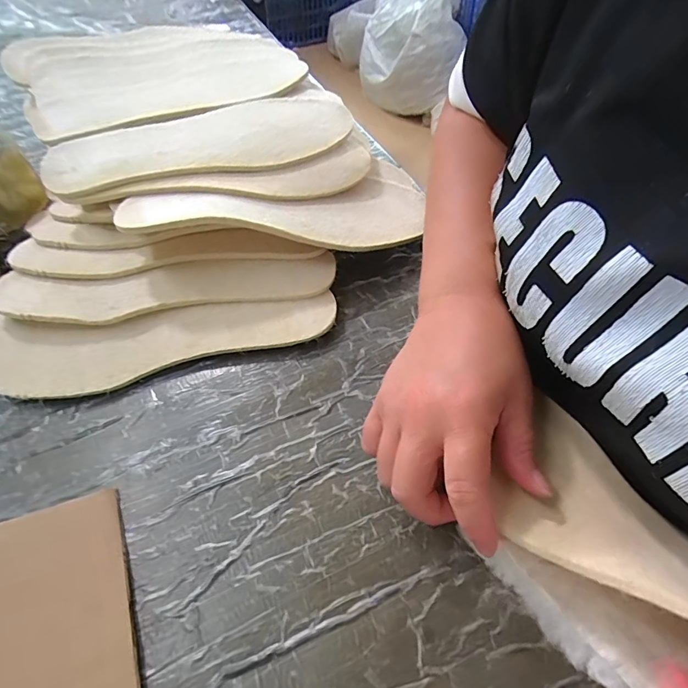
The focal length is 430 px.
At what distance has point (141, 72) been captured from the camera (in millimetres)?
454

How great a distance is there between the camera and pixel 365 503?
27.6 cm

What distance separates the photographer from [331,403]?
0.320 m

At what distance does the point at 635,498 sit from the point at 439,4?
2.045 meters

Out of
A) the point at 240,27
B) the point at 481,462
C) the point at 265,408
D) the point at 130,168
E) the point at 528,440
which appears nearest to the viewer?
the point at 481,462

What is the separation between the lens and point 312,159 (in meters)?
0.390

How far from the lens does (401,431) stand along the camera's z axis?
0.793 feet

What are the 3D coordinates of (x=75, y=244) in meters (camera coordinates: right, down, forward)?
(-0.229, -0.084, 0.370)

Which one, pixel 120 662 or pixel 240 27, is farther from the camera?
pixel 240 27

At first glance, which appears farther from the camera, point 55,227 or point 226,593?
point 55,227

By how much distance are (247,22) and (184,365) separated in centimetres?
71.1

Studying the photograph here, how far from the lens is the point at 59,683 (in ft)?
0.712

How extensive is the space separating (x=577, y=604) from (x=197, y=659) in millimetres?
201

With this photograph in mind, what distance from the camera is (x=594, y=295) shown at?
198mm

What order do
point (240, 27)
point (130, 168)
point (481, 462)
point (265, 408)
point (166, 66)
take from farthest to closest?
point (240, 27) > point (166, 66) > point (130, 168) > point (265, 408) > point (481, 462)

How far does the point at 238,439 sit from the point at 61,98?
14.42 inches

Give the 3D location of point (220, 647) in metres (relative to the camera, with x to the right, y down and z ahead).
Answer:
(-0.067, 0.163, 0.234)

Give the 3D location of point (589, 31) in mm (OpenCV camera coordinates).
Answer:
(112, -142, 197)

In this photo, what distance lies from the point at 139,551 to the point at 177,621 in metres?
0.048

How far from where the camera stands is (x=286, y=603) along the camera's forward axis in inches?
9.66

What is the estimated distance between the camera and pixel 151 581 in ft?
0.835

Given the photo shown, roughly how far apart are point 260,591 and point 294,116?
0.389 metres

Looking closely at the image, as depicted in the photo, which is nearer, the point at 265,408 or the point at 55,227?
the point at 265,408
